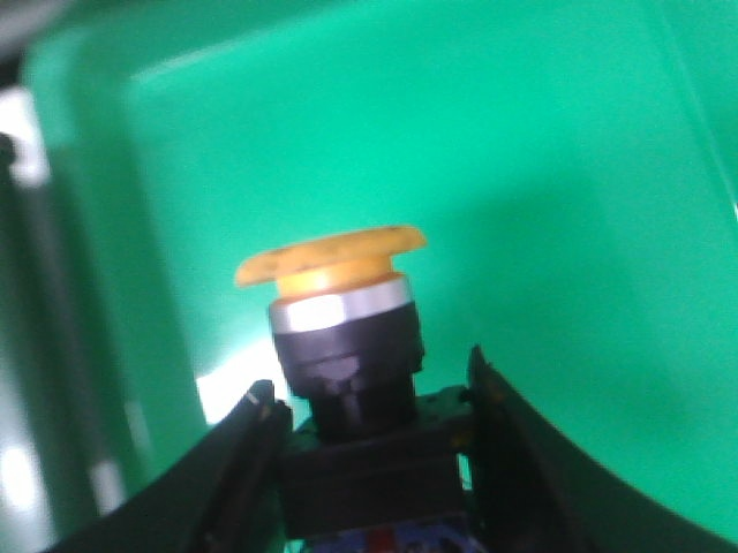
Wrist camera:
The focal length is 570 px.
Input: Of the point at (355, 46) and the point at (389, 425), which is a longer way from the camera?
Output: The point at (355, 46).
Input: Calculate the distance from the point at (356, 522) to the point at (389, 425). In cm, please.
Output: 1.5 cm.
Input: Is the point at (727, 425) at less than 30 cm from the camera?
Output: Yes.
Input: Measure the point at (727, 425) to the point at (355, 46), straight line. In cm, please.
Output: 21.1 cm.
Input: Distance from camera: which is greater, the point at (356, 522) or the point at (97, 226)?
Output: The point at (97, 226).
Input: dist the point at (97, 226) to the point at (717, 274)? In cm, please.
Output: 23.8 cm.
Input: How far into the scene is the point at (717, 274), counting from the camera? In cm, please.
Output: 22.3 cm.
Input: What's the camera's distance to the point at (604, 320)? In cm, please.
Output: 22.5 cm.
